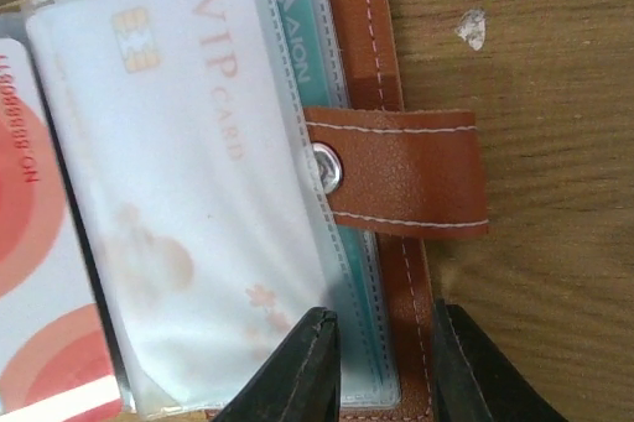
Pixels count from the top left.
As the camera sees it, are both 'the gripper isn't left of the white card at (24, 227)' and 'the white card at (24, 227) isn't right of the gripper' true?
yes
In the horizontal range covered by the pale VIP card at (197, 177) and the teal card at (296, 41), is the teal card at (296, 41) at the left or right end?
right
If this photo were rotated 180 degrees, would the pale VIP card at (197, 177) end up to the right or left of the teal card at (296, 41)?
right
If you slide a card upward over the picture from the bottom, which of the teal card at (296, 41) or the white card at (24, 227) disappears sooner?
the white card
